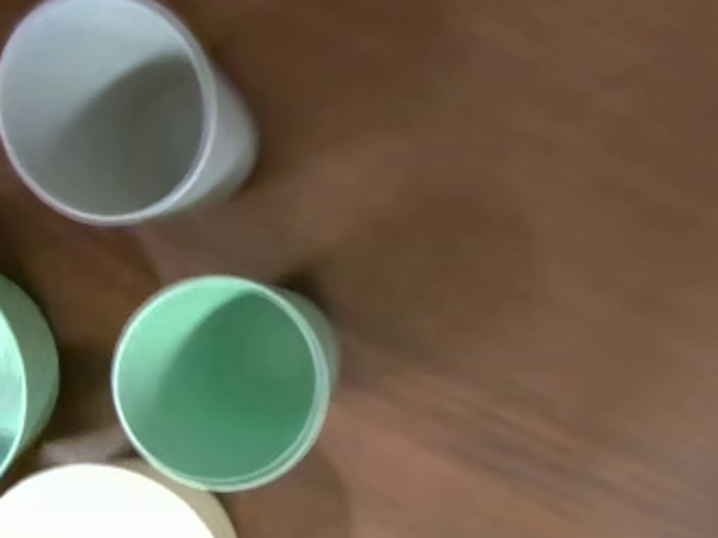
Prompt: The white cup seen at <124, 124> width? (in centimeters) No need to be exact. Leave out the unit.
Response: 8

Prompt: Work out how far the green cup seen at <226, 361> is from the camera's viewpoint. (in centimeters) No need to be exact. Leave out the unit.
Response: 33

Prompt: Measure how far the green cup seen at <226, 361> and the white cup seen at <124, 124> are from each other. (in centimeters) No need to be exact. Leave out the unit.
Response: 12

